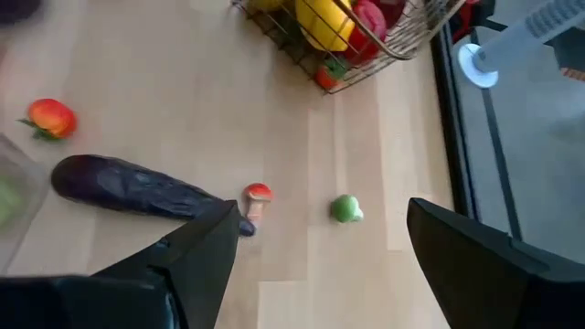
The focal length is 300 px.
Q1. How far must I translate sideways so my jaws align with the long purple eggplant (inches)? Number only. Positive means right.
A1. -5.1

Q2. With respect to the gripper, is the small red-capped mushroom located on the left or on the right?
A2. left

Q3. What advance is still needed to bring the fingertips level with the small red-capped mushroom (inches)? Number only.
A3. 6.2

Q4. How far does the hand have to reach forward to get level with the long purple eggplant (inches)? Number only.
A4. 4.4

